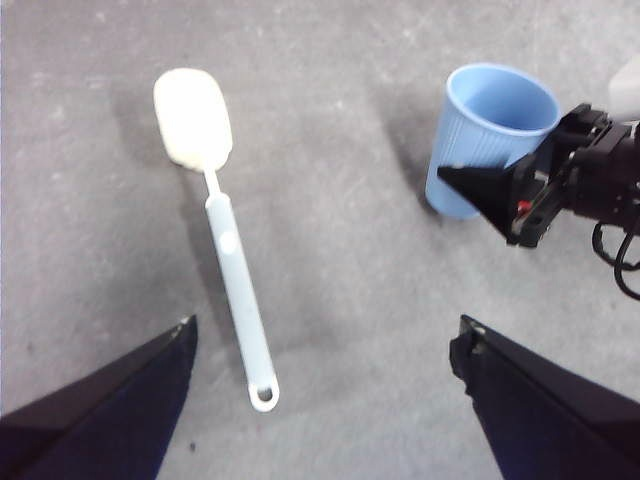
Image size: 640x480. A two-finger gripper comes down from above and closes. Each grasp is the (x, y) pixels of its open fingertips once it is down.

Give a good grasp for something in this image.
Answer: [[193, 202], [236, 196]]

